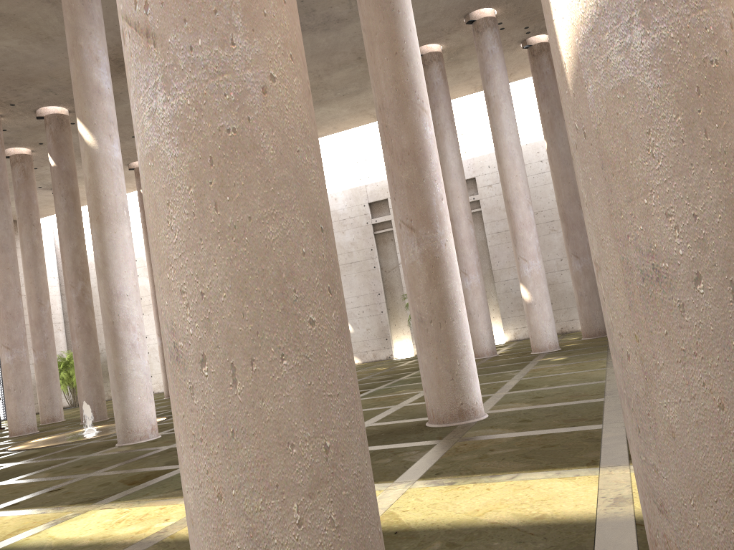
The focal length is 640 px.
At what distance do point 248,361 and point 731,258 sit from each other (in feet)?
6.36

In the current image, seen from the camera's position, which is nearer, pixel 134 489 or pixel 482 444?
pixel 482 444

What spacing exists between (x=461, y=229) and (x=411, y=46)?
11.9 metres

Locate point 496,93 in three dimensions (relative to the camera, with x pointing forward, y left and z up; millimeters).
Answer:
(19196, -3907, 5487)

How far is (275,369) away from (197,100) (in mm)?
1087

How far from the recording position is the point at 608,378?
35.2 feet

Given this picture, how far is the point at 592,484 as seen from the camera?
4904 millimetres

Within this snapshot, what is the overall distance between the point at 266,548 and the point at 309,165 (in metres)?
1.50

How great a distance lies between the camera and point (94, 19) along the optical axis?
13563 millimetres

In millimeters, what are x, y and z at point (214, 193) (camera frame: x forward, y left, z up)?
(2442, 585, 315)

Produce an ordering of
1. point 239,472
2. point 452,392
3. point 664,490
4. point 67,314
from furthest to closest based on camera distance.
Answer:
1. point 67,314
2. point 452,392
3. point 664,490
4. point 239,472

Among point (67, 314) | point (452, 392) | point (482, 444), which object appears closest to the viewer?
point (482, 444)

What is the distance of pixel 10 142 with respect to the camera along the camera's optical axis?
23.6 metres

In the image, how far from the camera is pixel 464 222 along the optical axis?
20.7 metres

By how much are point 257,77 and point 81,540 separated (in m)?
5.03

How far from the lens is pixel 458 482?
18.4ft

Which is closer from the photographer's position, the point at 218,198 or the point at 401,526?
the point at 218,198

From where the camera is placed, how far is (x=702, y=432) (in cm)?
254

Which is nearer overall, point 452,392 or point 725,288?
point 725,288

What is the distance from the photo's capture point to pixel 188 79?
2.49m

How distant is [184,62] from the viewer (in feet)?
8.18

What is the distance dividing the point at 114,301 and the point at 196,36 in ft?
37.4

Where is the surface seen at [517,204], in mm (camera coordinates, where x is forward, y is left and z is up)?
(18878, -4481, 2097)
